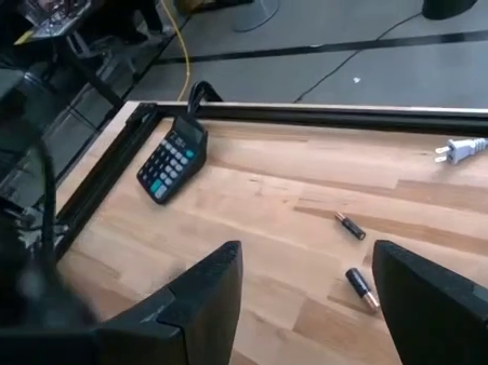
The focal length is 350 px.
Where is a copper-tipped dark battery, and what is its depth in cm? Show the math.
Position in the image: (357, 282)
Endpoints: (349, 270), (377, 309)
Apparent size = sqrt((377 - 349)^2 + (309 - 270)^2) = 48 px
Physical size ≈ 4.6 cm
Distance = focal length * physical size / apparent size = 350 * 4.6 / 48 = 33.5 cm
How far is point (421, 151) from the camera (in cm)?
42.0
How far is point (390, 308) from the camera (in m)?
0.09
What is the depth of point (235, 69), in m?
2.48
